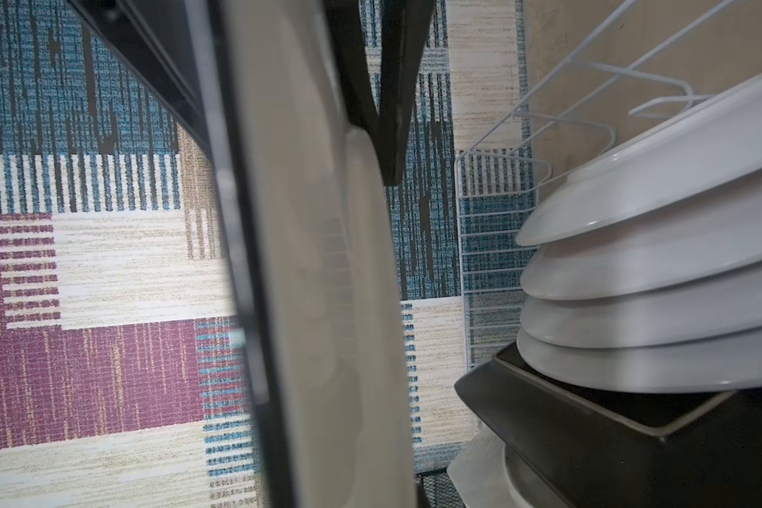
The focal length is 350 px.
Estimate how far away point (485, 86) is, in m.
0.544
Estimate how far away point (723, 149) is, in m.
0.134
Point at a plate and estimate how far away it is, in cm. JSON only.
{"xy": [574, 268], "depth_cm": 17.9}
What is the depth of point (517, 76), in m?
0.549
